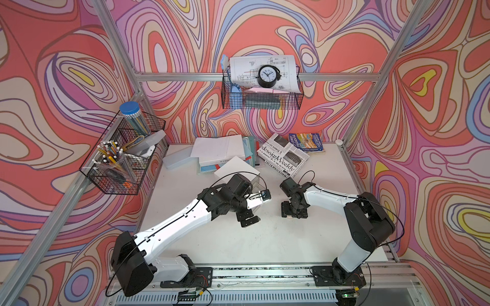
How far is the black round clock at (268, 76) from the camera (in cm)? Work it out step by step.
Actual span ~ 9.0 cm
Edges: (258, 71), (277, 80)
Apparent span = sqrt((277 - 258)**2 + (80 - 71)**2) = 21 px
Focal length ~ 190 px
Distance = focal length * actual span / apparent span = 190 * 9.0 / 21 = 81.4 cm
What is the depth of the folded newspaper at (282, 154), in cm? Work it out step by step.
Actual span ~ 23.6 cm
Edges: (265, 142), (298, 166)
Apparent span = sqrt((298 - 265)**2 + (166 - 142)**2) = 41 px
Distance = focal length * actual span / apparent span = 190 * 23.6 / 41 = 109.4 cm
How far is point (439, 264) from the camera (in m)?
0.65
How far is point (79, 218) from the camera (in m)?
0.64
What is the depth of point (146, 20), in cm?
75.3
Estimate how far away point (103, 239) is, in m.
0.73
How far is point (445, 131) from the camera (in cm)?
62.8
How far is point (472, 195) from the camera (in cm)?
55.1
